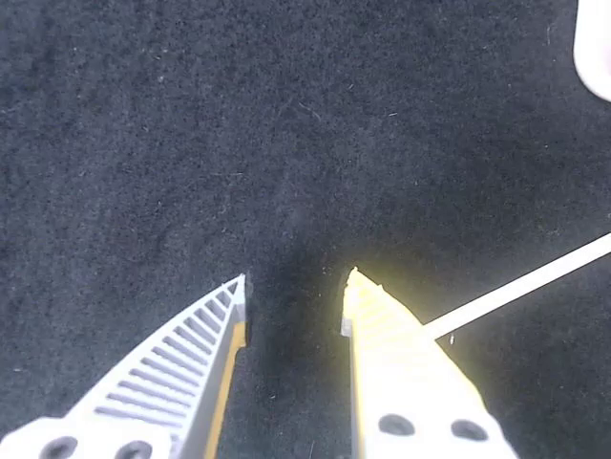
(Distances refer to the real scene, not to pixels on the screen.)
Q: distance between the spot at (103, 368) and the spot at (584, 404)? Write numbers in words.
seven inches
What is the distance between the spot at (387, 151) and the spot at (84, 140), measured point to point? Write numbers in words.
four inches
Going by depth from the camera, is the spot at (219, 353) the nearer one relative to the spot at (17, 223)?
yes
Camera-to-spot at (584, 404) range? Write numbers in words.
six inches
